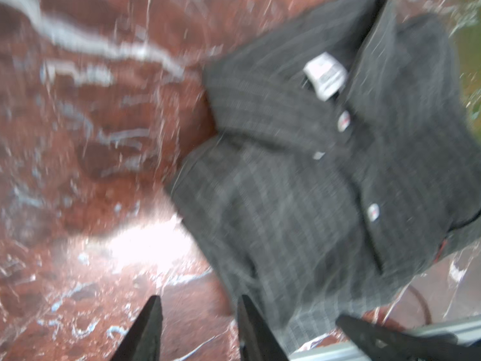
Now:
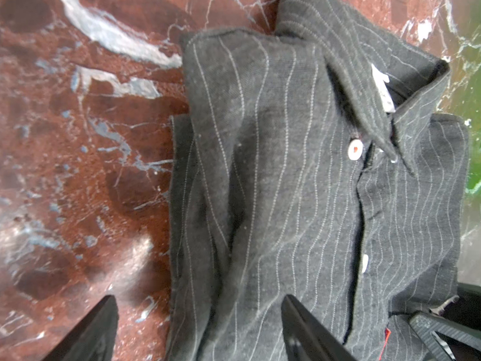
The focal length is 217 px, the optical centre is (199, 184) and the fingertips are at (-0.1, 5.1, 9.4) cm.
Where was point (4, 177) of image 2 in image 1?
out of view
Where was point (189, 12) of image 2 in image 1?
[131, 10]
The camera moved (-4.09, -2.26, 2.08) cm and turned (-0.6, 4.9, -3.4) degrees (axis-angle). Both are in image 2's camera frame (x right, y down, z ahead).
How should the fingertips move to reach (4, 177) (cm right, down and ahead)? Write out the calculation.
In image 1: out of view, so can't triangulate
Depth ≈ 8.8 cm
Right of the camera = (x − centre x) × depth ÷ focal length = (4 − 199) × 8.8 ÷ 217 = -7.9 cm
Down from the camera = (y − centre y) × depth ÷ focal length = (177 − 184) × 8.8 ÷ 217 = -0.3 cm
Offset = (right, down, depth) − fingertips = (-7.9, -0.3, 8.8) − (-0.1, 5.1, 9.4) = (-7.8, -5.4, -0.6) cm
Between the fingers? no
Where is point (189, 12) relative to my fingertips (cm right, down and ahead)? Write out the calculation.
In image 1: (131, 10)
Lens distortion: small
With the camera's turn undone = (131, 10) rotated by (0.6, -4.9, 3.4) degrees = (120, -3)
Disparity in x = 120 − 189 = -69 px
Pixels from centre = 120 − 199 = -79 px
Depth = (focal length × move right − pixels from centre × move ahead) ÷ disparity = (217 × (-4.09) − (-79) × 2.08) ÷ (-69) = (-887.53 − (-164.32)) ÷ (-69) = -723.21 ÷ (-69) = 10.5 cm
Right of the camera ≈ -0.5 cm
Down from the camera ≈ -7.8 cm
Offset = (right, down, depth) − fingertips = (-0.5, -7.8, 10.5) − (-0.1, 5.1, 9.4) = (-0.4, -12.9, 1.1) cm
Between the fingers? no
